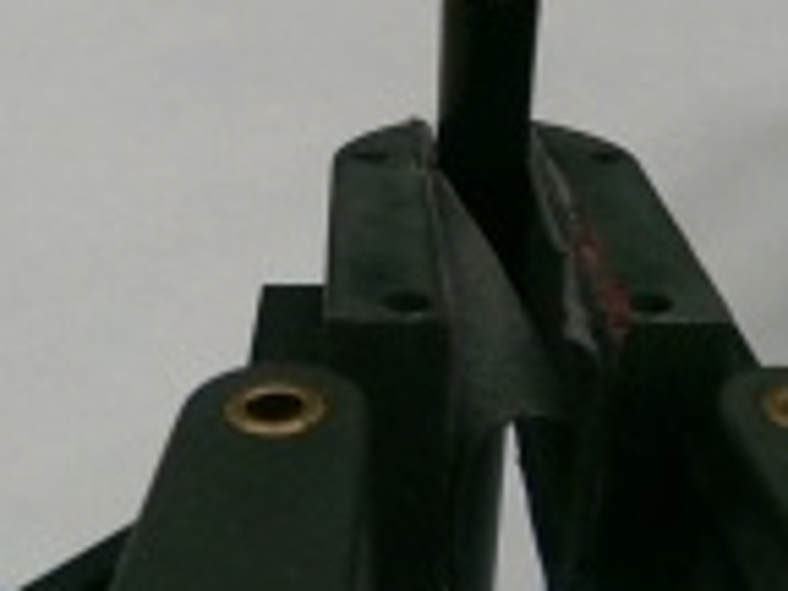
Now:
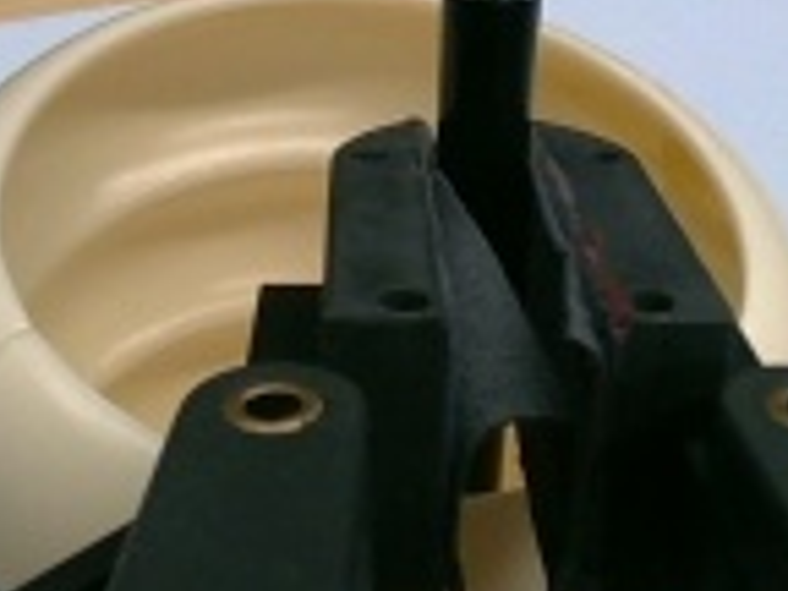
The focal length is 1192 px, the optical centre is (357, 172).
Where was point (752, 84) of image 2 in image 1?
out of view
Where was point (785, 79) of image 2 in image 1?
out of view
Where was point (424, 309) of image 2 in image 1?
on the gripper
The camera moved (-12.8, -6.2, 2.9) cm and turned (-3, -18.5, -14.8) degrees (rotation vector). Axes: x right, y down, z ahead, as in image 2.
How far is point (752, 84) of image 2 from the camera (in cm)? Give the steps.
In image 1: out of view, so can't triangulate
Estimated depth ≈ 33.2 cm
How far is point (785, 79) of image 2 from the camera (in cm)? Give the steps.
In image 1: out of view, so can't triangulate
Estimated depth ≈ 33.6 cm
